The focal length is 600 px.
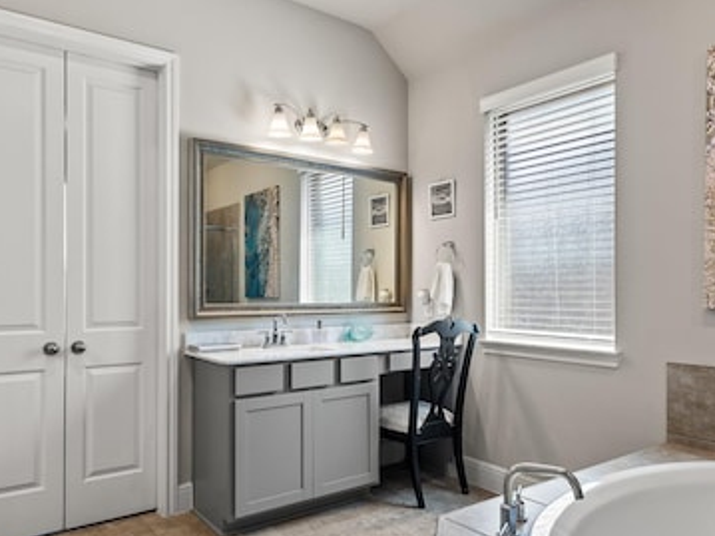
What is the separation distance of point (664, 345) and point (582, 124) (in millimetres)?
1128

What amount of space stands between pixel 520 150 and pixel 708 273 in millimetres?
1226

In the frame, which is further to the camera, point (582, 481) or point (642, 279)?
point (642, 279)

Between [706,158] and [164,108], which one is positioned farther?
[164,108]

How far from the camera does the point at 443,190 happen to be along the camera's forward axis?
11.8 ft

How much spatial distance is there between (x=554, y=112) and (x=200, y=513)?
2.67 meters

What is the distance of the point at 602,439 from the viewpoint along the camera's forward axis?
2655 millimetres

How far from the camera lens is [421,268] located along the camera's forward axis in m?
3.74

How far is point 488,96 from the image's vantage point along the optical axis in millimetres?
3321

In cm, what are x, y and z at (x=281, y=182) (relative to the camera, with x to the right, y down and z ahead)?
(-41, -47, 338)

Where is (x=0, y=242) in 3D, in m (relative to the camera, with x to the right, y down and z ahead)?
(-1.53, -0.10, 2.66)

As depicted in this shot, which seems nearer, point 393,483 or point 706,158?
point 706,158

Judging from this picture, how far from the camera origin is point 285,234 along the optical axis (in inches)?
133

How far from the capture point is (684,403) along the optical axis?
7.71 feet

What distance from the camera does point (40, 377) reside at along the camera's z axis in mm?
2733

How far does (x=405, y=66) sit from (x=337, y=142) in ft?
2.48

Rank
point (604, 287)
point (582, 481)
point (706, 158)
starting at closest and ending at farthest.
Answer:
1. point (582, 481)
2. point (706, 158)
3. point (604, 287)

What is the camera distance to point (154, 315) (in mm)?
2983

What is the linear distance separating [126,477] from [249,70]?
2.17 m

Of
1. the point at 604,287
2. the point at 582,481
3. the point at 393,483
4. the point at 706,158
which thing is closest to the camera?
the point at 582,481

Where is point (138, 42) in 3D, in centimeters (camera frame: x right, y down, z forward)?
(-103, -105, 295)

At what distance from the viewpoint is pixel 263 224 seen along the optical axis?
331 cm

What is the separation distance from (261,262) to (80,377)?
1052 millimetres
